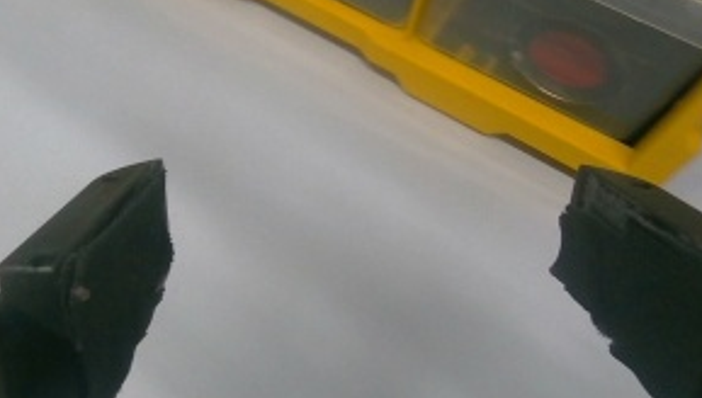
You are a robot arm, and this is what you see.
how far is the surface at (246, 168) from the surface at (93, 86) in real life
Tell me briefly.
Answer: It's about 3.7 inches.
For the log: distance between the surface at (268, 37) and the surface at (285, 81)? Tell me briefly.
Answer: Approximately 1.4 inches.
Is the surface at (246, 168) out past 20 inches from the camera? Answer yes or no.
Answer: No.
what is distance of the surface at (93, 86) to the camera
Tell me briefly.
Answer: Around 10.2 inches.
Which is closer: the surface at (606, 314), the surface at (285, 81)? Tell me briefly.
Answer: Pretty sure it's the surface at (606, 314).
